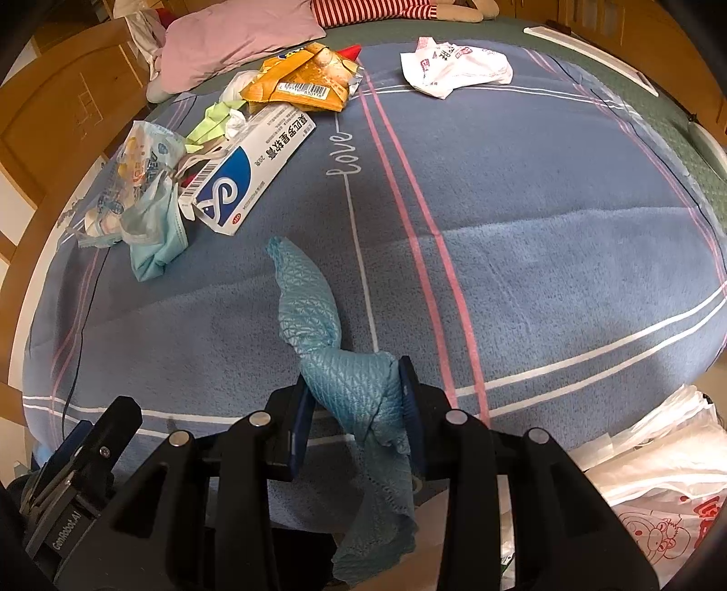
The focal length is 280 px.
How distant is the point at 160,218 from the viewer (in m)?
0.160

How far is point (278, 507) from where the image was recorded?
0.351 ft

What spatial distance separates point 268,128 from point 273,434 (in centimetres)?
21.8

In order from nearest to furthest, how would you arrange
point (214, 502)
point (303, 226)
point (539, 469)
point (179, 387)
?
point (539, 469), point (214, 502), point (179, 387), point (303, 226)

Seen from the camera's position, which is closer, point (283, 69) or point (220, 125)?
point (283, 69)

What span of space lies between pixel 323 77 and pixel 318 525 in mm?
331

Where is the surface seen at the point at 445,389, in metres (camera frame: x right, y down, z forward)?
(0.039, 0.043, 0.118)

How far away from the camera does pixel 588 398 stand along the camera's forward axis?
100 millimetres

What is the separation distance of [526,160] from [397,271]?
0.488ft

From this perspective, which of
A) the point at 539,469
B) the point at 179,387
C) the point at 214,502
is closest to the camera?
the point at 539,469

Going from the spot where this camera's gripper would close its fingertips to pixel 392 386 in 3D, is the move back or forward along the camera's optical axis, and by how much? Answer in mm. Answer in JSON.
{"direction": "back", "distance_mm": 26}

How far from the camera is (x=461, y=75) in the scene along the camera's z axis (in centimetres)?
22.0

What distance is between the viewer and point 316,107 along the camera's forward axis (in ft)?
0.641

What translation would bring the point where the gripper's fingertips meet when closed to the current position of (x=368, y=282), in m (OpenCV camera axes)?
(0.003, -0.043, 0.019)

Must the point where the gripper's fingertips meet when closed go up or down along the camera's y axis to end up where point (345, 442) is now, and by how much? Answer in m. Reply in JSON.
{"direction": "down", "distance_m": 0.031}

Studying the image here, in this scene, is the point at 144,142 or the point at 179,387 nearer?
the point at 179,387

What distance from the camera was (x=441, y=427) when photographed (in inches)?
2.89

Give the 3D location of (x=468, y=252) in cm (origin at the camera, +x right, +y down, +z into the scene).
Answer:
(6.0, -2.4, 14.6)

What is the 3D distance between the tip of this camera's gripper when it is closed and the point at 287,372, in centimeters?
3.8

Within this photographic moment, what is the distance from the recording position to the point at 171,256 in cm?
17.6

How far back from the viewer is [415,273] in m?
0.146

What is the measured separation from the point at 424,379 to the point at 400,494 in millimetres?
53

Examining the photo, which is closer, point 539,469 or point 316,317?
point 539,469

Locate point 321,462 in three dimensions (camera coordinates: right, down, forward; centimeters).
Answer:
(-1.8, 7.8, 11.3)

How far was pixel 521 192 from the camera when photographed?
0.161 m

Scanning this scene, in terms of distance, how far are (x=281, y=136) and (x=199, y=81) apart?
2.270 feet

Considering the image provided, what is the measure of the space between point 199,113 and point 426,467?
1.851ft
